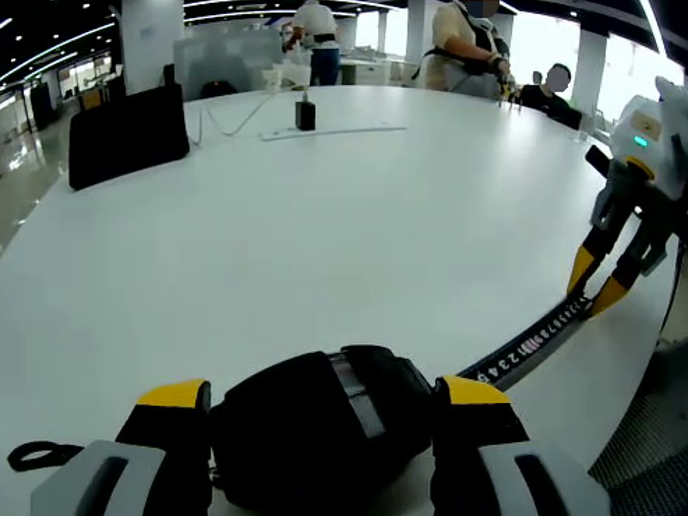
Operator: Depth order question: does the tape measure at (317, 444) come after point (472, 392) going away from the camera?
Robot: No
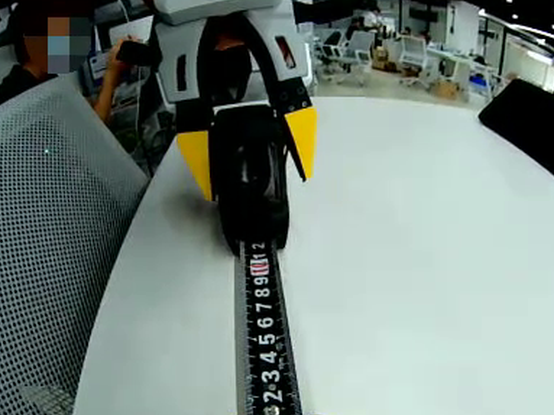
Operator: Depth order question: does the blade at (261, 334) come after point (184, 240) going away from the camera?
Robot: No
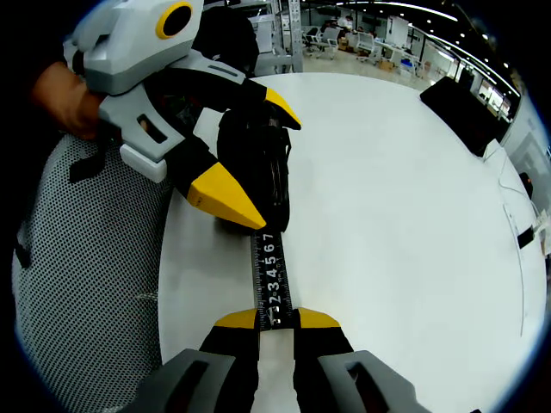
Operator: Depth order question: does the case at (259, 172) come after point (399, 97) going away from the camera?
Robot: No
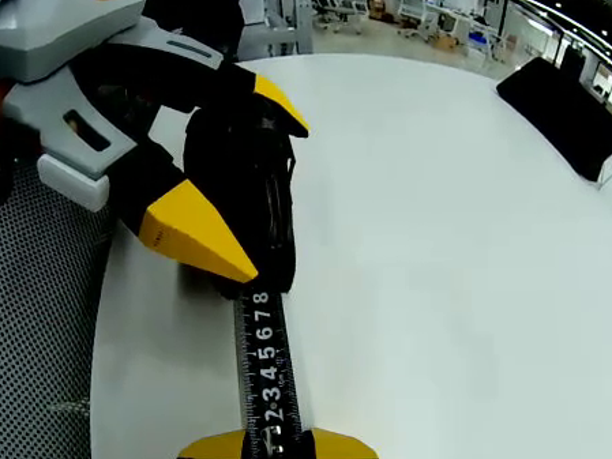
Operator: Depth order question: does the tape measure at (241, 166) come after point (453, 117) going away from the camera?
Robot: No
